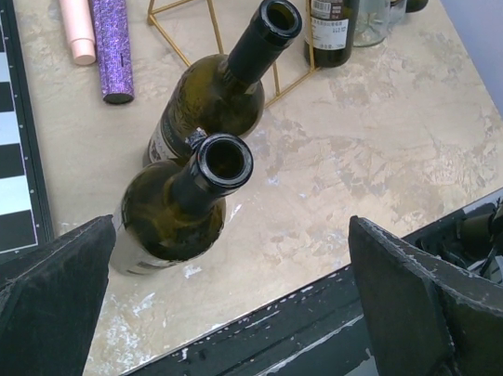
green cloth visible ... No.
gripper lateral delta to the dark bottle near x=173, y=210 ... 4.1 centimetres left.
